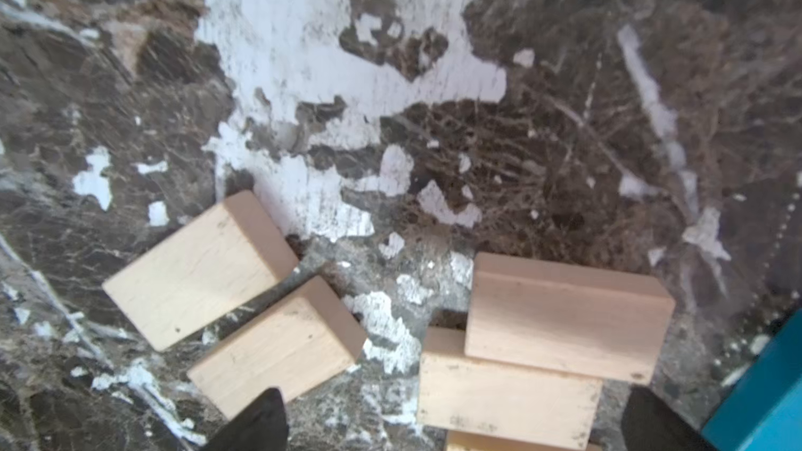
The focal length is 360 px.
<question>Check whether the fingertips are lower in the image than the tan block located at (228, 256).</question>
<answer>Yes.</answer>
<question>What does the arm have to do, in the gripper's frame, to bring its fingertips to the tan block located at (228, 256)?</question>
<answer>Approximately 7.3 centimetres to the left, 2.3 centimetres up and 3.3 centimetres forward.</answer>
